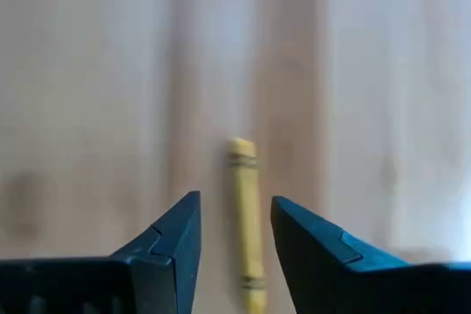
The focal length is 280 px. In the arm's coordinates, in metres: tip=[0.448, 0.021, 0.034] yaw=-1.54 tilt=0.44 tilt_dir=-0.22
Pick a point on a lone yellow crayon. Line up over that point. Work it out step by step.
Lone yellow crayon: pixel (244, 214)
Where the gripper would land: (229, 197)
Error right in the image ≈ 0.008 m
Error up in the image ≈ -0.009 m
Image right, in the arm's axes = (cos(yaw), sin(yaw)) = (cos(-1.54), sin(-1.54)) = (0.031, -1.000)
Image up, in the arm's axes = (-sin(yaw), cos(yaw)) = (1.000, 0.031)
Move = error right · image right + error up · image up = 0.008 · (0.031, -1.000) + (-0.009) · (1.000, 0.031) = (-0.009, -0.008) m
New position = tip + move = (0.448, 0.021) + (-0.009, -0.008) = (0.439, 0.013) m
Distance to move = √((-0.009)² + (-0.008)²) = 0.012 m
Already lined up (within 0.02 m)? 0.012 < 0.02, so yes
